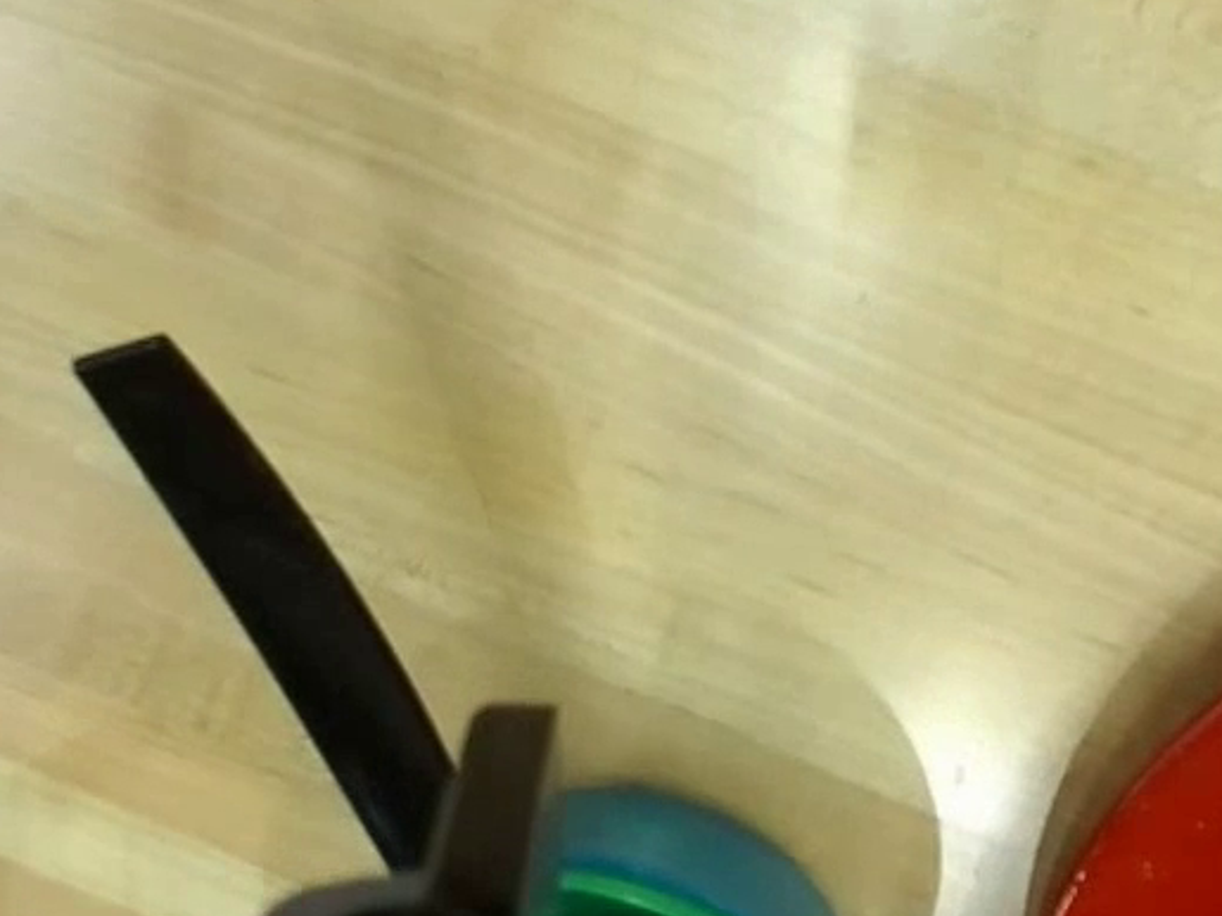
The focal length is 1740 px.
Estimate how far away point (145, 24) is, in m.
0.316
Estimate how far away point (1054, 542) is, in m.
0.320
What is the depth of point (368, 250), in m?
0.325
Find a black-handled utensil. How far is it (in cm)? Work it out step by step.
Pixel: (266, 589)
Edge pixels: (237, 618), (335, 555)
Apparent span = √((335 − 237)² + (618 − 555)²) = 117 px
Actual span ≈ 1.8 cm
Distance from the camera = focal length × actual span ÷ apparent span = 1740 × 1.8 ÷ 117 = 26.8 cm
